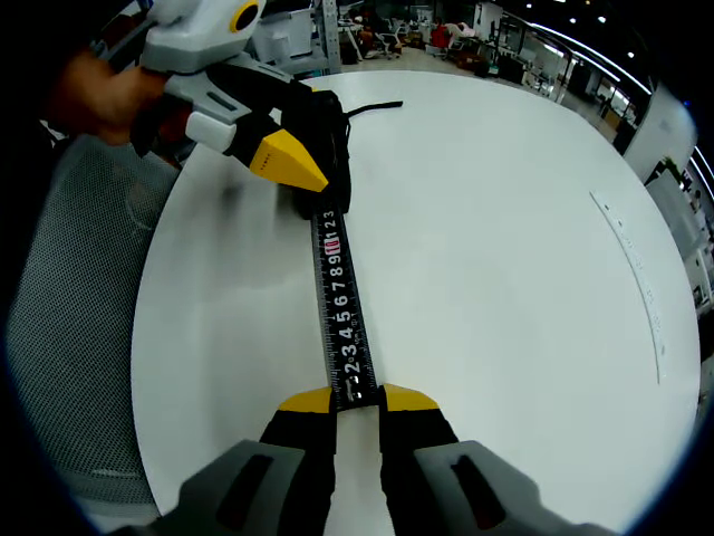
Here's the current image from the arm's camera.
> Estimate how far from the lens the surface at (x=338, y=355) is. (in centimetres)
The camera is 11.9 cm from the surface at (x=338, y=355).
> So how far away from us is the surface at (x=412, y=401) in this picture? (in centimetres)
Maybe 8.7 cm.
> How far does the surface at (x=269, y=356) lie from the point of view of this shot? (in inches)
Approximately 5.3 in.
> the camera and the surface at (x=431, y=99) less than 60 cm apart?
yes
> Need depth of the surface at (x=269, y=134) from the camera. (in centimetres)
The depth is 11.2 cm.
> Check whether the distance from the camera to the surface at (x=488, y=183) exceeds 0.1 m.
yes
